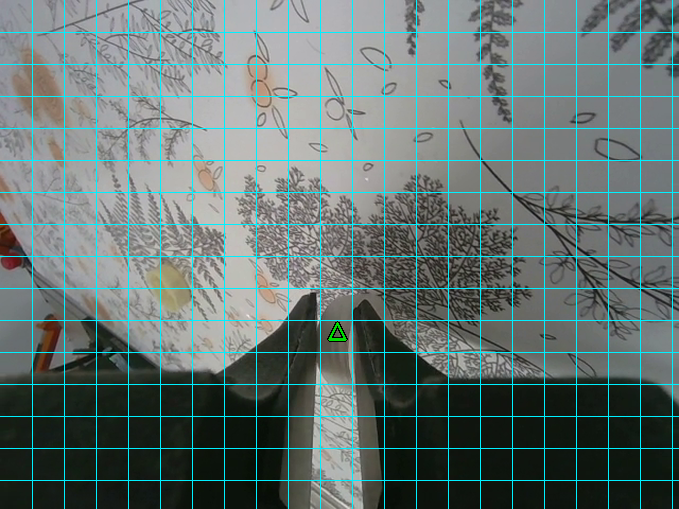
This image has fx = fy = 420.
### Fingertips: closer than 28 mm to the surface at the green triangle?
yep

